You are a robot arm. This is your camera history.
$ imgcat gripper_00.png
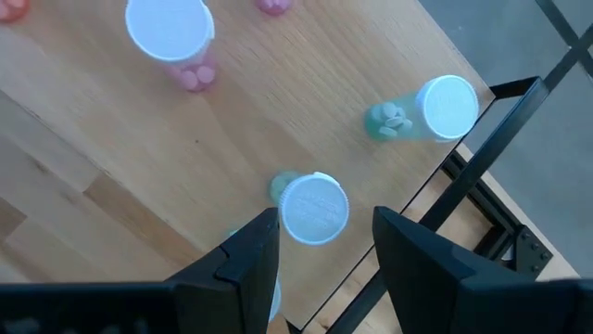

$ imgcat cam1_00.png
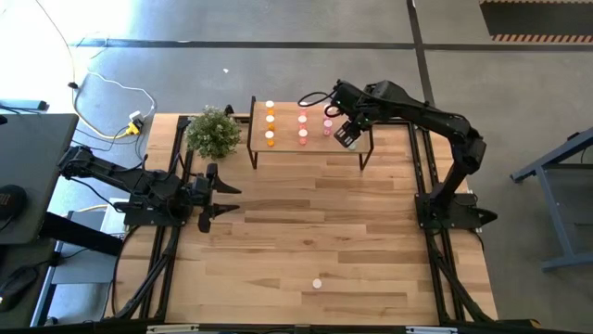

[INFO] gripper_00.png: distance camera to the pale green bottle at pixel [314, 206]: 11.3 cm.
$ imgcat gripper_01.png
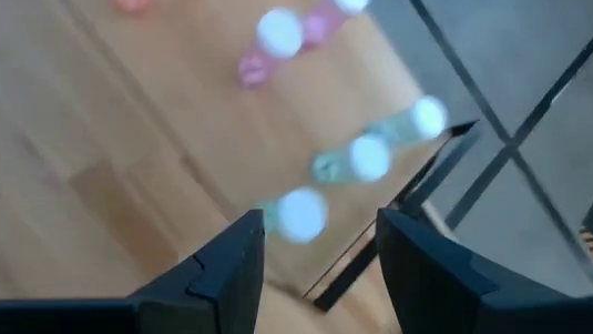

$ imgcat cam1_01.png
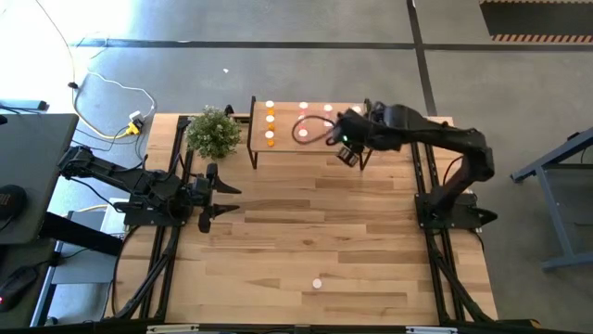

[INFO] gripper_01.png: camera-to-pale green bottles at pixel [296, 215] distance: 19.3 cm.
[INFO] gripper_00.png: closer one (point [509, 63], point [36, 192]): Point [36, 192].
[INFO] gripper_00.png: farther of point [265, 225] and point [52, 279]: Point [52, 279].
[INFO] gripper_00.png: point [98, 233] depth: 28.6 cm.
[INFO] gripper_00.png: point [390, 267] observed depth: 9.1 cm.
